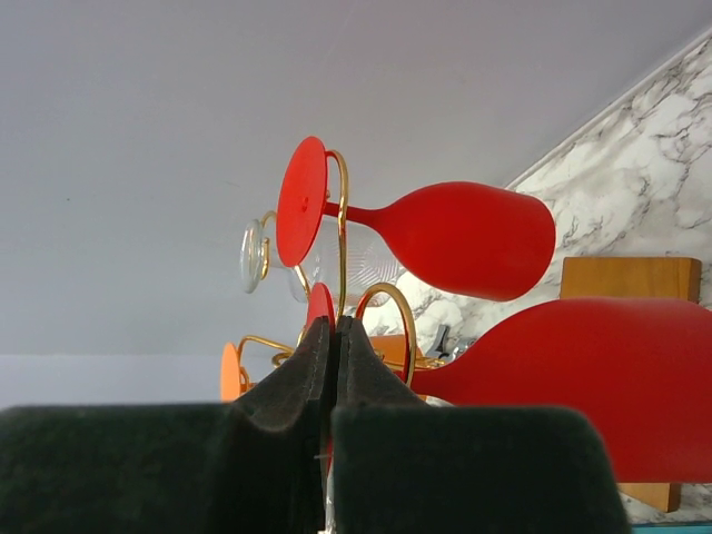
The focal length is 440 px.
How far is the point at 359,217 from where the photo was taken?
0.267 metres

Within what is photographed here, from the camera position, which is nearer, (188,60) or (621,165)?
(188,60)

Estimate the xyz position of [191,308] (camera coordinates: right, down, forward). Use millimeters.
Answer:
(-320, 74, 830)

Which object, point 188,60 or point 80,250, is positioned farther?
point 80,250

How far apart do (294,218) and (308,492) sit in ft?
0.691

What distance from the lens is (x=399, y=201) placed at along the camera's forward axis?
28.1cm

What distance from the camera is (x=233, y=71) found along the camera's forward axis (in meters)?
0.390

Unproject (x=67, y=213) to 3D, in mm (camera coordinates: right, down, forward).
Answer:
(-362, -71, 534)

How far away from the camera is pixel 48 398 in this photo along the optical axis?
0.880 metres

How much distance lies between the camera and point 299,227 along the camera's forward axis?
0.250 m

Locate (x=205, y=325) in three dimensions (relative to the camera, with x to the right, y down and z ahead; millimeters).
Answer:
(-323, 116, 912)

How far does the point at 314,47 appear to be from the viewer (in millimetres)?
378

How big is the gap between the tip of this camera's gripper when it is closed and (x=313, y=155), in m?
0.126

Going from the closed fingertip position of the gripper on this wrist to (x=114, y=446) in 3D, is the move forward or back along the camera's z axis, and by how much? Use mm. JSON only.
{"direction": "back", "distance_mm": 118}

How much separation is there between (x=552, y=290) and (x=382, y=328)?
35.3 cm

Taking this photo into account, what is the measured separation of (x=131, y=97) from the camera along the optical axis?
1.311 feet

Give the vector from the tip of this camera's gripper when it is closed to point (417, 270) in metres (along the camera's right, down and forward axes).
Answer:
(0.044, -0.019, 0.137)

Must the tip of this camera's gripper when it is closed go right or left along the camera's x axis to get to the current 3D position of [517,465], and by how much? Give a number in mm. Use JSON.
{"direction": "right", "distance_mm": 17}

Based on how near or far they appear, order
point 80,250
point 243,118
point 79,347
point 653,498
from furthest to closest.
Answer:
point 79,347 → point 80,250 → point 243,118 → point 653,498

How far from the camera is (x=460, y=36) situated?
384mm

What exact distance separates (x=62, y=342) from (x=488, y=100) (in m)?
0.917

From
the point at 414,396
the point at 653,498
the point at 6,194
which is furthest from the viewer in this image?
the point at 6,194

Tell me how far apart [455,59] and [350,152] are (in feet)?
0.501

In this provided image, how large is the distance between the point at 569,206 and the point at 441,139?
6.43 inches

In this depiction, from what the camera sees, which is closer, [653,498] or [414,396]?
[414,396]

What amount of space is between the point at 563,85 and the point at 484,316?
0.948 feet

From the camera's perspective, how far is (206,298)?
799 millimetres
